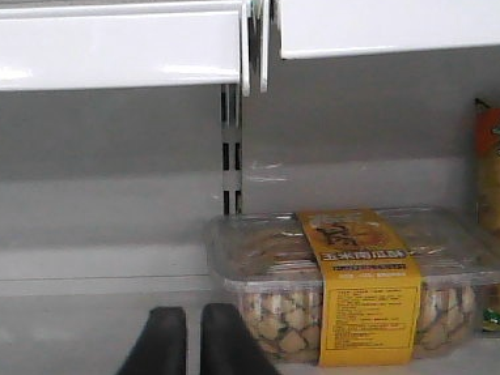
Q: The gripper needs to line up with the yellow label at (368, 265); what side-to-side move does that take (mm)?
A: 142 mm to the right.
Q: How far is the box at (261, 258) displaced sideways from the gripper fingers (mm)?
A: 64 mm to the right.
Q: Robot, how far forward along the gripper's axis is the yellow label at (368, 265) from your fingertips (mm)?
A: 344 mm.
Q: How far is the box at (261, 258) from me, looking through this camera (mm)?
A: 537 mm.
